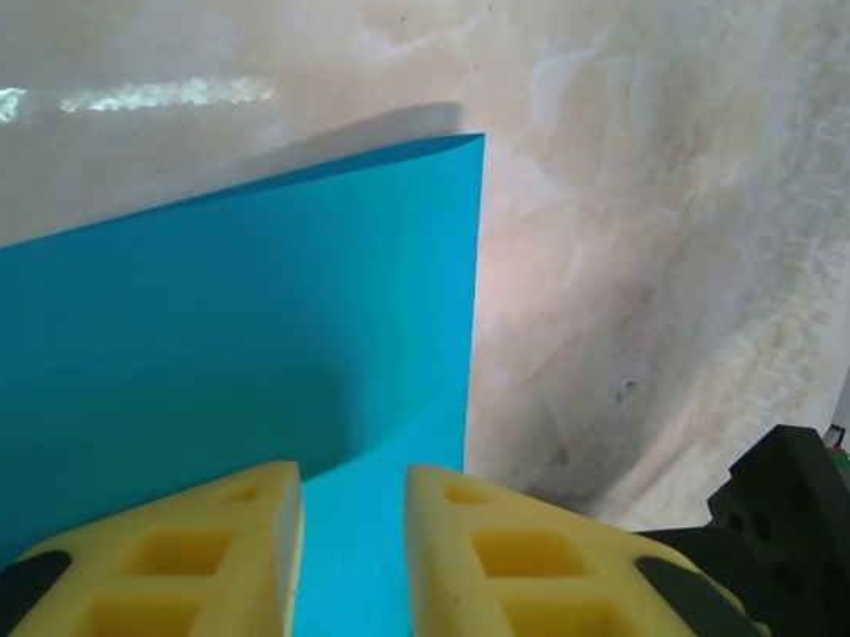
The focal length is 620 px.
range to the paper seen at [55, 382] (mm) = 63
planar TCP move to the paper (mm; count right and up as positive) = [-30, 34]
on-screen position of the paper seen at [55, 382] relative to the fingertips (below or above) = above
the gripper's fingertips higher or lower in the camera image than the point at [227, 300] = lower
